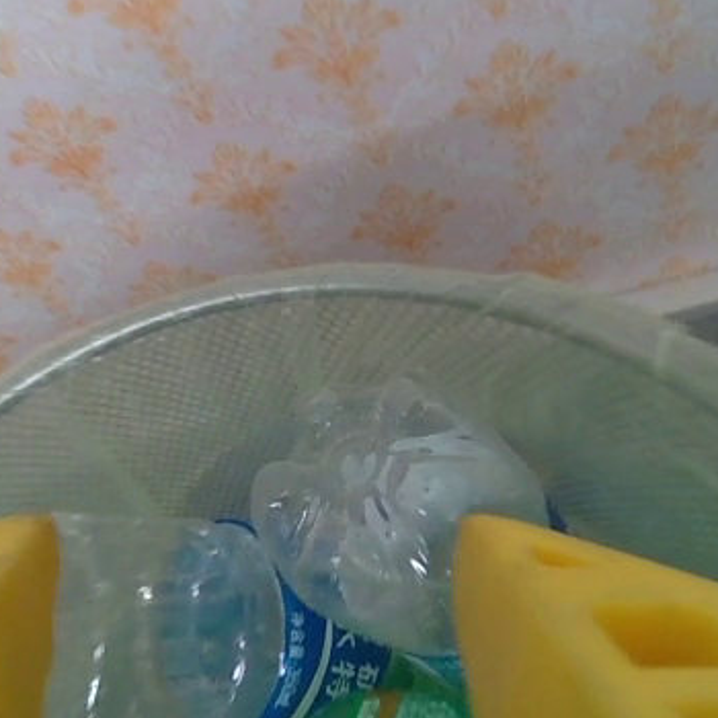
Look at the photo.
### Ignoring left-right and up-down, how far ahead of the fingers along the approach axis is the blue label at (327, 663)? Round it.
8 cm

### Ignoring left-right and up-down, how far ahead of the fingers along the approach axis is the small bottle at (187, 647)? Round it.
8 cm

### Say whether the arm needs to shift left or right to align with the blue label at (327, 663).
right

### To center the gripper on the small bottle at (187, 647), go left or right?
left

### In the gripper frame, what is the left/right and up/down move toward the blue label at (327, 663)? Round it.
right 2 cm, down 12 cm

